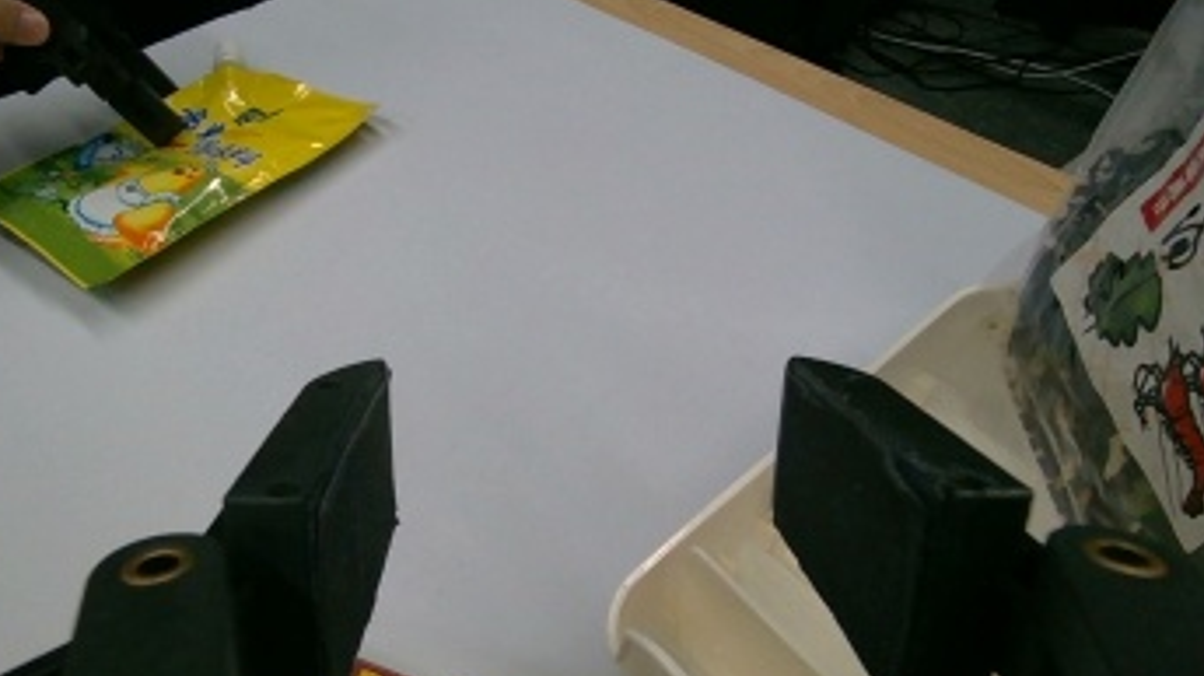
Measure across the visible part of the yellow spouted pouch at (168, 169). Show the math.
Physical size ≈ 19.9 cm
Edge pixels: (26, 244), (318, 92)
Apparent size = sqrt((318 - 26)^2 + (244 - 92)^2) = 329 px
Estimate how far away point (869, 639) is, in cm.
7.9
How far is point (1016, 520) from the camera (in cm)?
6.8
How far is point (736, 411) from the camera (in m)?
0.329
